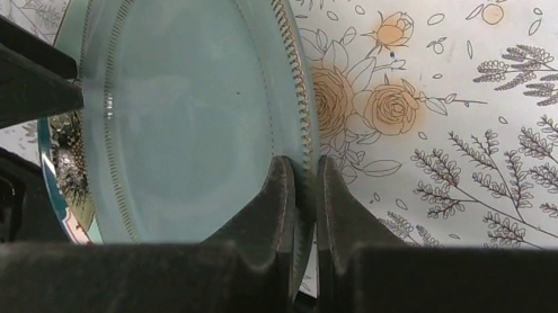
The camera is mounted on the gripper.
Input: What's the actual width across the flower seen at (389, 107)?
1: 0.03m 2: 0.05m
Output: 1
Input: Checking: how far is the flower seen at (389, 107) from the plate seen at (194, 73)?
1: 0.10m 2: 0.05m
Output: 1
